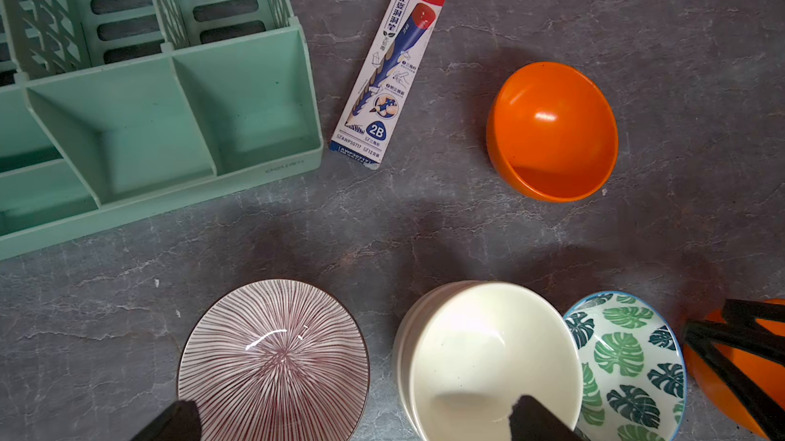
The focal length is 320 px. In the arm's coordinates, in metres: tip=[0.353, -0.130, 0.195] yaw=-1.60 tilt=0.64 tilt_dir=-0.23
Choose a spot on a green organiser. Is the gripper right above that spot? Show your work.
Green organiser: at (54, 141)
Spot straight below the gripper: (325, 337)
Offset right in the image ≈ -0.166 m
Offset up in the image ≈ 0.115 m
Image right, in the arm's axes = (cos(yaw), sin(yaw)) = (cos(-1.60), sin(-1.60)) = (-0.029, -1.000)
Image up, in the arm's axes = (-sin(yaw), cos(yaw)) = (1.000, -0.029)
Move = offset right × image right + offset up × image up = -0.166 × (-0.029, -1.000) + 0.115 × (1.000, -0.029) = (0.120, 0.163) m
Goal = tip + move = (0.353, -0.130) + (0.120, 0.163) = (0.473, 0.033) m
Distance to move = √(0.120² + 0.163²) = 0.202 m
Lined up (within 0.02 m)? 0.202 ≥ 0.02, so no
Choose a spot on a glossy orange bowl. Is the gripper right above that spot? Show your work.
Glossy orange bowl: at (554, 139)
Spot straight below the gripper: (325, 337)
Offset right in the image ≈ 0.213 m
Offset up in the image ≈ 0.161 m
Image right, in the arm's axes = (cos(yaw), sin(yaw)) = (cos(-1.60), sin(-1.60)) = (-0.029, -1.000)
Image up, in the arm's axes = (-sin(yaw), cos(yaw)) = (1.000, -0.029)
Move = offset right × image right + offset up × image up = 0.213 × (-0.029, -1.000) + 0.161 × (1.000, -0.029) = (0.155, -0.218) m
Goal = tip + move = (0.353, -0.130) + (0.155, -0.218) = (0.508, -0.348) m
Distance to move = √(0.155² + (-0.218)²) = 0.267 m
Lined up (within 0.02 m)? 0.267 ≥ 0.02, so no
